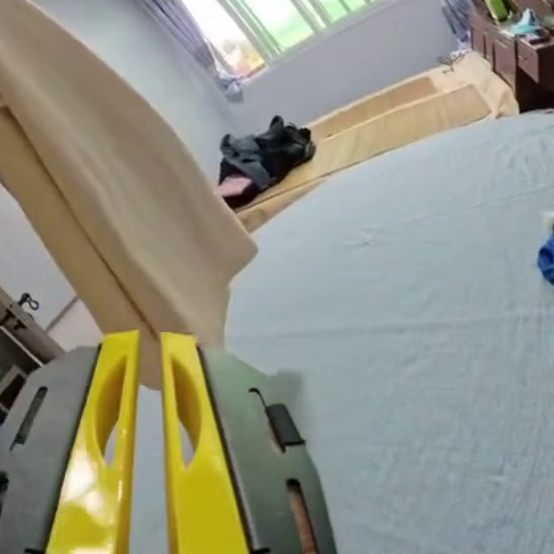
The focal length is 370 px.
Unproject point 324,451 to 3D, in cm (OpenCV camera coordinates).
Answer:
(8.9, 26.9, 55.8)

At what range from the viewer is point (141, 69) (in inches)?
146.12

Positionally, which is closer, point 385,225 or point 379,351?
point 379,351

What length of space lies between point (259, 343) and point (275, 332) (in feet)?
0.15

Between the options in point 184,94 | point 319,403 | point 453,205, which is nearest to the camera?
point 319,403

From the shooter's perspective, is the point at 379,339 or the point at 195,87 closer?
the point at 379,339

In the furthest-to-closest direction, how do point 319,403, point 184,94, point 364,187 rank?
point 184,94 > point 364,187 > point 319,403

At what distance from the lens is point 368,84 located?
152.30 inches

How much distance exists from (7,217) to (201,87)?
2897 mm

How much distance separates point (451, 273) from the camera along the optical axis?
749mm

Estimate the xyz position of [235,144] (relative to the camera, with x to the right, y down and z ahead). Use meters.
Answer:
(-0.291, -1.107, 3.045)

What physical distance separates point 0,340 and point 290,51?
4.19m

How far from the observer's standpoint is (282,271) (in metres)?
1.10

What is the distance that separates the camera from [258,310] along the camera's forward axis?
3.288 ft

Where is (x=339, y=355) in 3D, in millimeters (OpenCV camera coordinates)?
(125, 146, 722)

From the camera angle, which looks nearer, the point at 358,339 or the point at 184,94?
the point at 358,339

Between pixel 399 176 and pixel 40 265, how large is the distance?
288.7 cm

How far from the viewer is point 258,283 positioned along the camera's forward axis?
111.1 cm

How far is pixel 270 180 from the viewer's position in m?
2.77

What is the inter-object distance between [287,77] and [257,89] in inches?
16.60

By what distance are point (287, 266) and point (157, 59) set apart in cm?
401.0

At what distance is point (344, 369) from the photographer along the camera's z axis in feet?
2.25

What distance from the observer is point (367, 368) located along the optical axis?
0.66 m
